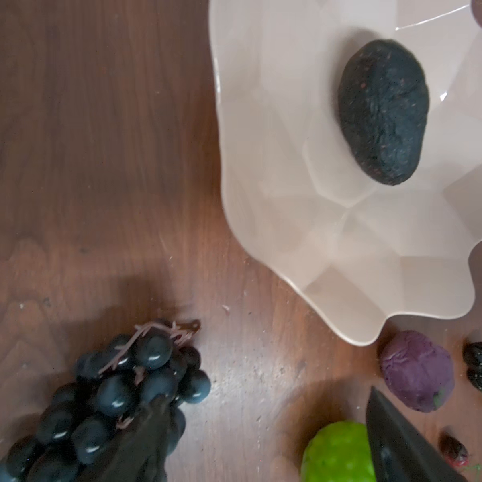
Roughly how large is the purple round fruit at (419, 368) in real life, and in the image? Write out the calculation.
Physical size ≈ 5.5 cm
Edges: (396, 396), (439, 346)
Size in pixels = sqrt((439 - 396)^2 + (396 - 346)^2) = 66 px
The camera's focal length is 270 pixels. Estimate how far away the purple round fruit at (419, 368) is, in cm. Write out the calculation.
Distance from the camera = focal length * physical size / size in pixels = 270 * 5.5 / 66 = 22.5 cm
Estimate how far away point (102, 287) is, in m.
0.17
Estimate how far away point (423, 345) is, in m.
0.24
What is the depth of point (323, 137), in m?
0.20
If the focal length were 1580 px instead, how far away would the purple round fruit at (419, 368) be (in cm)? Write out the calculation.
Distance from the camera = focal length * physical size / size in pixels = 1580 * 5.5 / 66 = 131.7 cm
